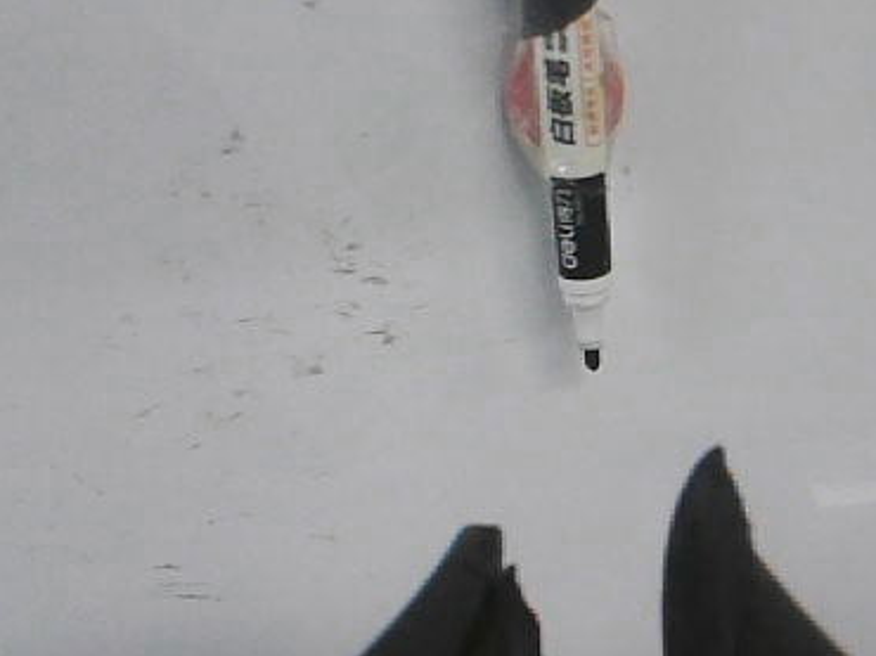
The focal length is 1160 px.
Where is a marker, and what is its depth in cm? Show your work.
Position in the image: (564, 91)
Opposite edges: (505, 97), (621, 96)
Apparent span = √((621 - 505)² + (97 - 96)²) = 116 px
Actual span ≈ 2.9 cm
Depth = focal length × actual span / apparent span = 1160 × 2.9 / 116 = 29.0 cm
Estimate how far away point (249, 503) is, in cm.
34.5
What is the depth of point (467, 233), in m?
0.314
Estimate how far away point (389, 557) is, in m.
0.360
